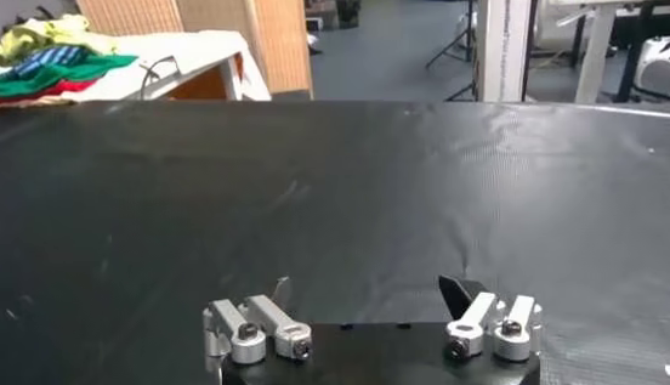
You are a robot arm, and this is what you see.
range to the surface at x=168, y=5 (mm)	2296
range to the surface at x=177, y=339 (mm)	289
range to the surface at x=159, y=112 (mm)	701
